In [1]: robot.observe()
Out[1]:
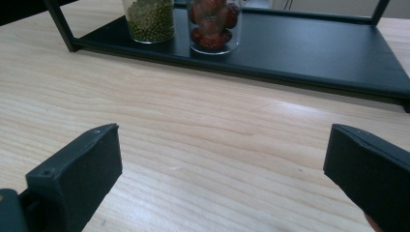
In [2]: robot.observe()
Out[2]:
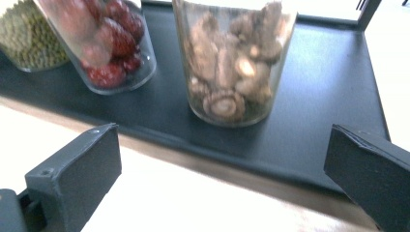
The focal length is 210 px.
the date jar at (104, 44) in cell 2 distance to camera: 5.6in
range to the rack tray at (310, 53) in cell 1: 9.7in
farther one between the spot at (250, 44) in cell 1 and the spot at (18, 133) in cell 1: the spot at (250, 44) in cell 1
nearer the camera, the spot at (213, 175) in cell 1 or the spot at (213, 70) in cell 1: the spot at (213, 175) in cell 1
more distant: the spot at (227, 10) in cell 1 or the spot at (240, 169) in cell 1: the spot at (227, 10) in cell 1
